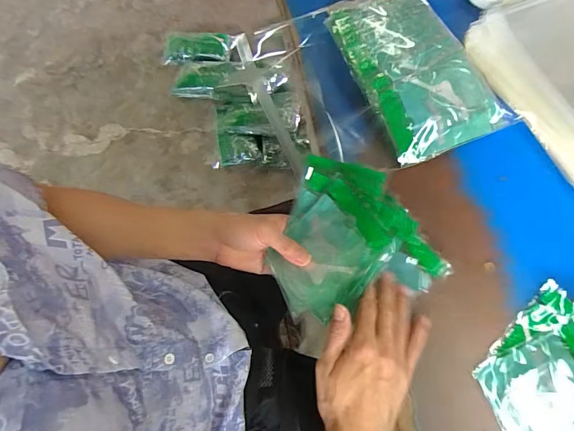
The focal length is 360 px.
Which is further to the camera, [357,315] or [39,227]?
[357,315]

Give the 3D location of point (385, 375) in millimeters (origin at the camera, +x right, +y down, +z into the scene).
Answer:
(95, 153, 345)

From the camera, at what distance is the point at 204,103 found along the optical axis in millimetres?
1406

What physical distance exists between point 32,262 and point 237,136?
3.436 ft

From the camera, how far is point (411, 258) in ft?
1.385

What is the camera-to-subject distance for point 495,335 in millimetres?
394

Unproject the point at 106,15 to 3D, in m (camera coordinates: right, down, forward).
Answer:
(-0.827, -0.921, 1.659)

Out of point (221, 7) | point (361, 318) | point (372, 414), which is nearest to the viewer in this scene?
point (372, 414)

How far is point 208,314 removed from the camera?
49.4 centimetres

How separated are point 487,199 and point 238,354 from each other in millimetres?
381

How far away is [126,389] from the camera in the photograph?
1.055 ft

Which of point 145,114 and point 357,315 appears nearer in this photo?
point 357,315

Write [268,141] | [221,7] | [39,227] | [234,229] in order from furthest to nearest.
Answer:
[221,7], [268,141], [234,229], [39,227]

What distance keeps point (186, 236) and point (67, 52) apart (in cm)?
158.0

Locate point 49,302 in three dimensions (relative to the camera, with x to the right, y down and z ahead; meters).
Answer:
(-0.174, 0.063, 0.277)

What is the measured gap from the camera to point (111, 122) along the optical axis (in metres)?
1.438

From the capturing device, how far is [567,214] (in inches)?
17.10

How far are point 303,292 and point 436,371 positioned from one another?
0.166 metres

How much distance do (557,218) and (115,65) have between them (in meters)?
1.653

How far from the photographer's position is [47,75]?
1547mm

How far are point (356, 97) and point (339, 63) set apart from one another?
61mm

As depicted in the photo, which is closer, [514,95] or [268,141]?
[514,95]

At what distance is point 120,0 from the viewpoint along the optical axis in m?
1.604
